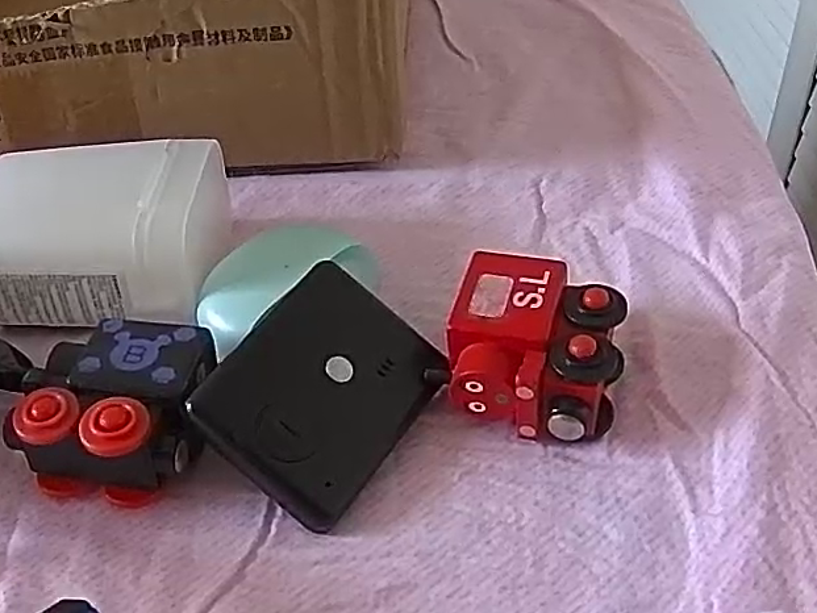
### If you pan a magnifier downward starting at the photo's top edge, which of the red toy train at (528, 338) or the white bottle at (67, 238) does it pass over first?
the white bottle

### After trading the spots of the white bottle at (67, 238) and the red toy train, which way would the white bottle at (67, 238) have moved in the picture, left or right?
right

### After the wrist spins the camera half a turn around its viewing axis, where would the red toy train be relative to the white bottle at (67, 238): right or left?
left

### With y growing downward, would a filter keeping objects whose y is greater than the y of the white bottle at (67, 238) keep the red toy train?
yes

